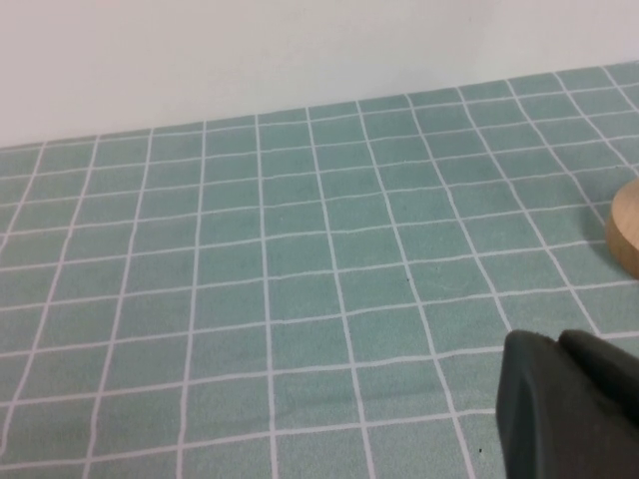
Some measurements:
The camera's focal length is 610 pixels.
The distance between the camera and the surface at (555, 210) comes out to 46.6 cm.
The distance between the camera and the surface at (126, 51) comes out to 54.0 cm.
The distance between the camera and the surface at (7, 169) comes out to 57.0 cm.
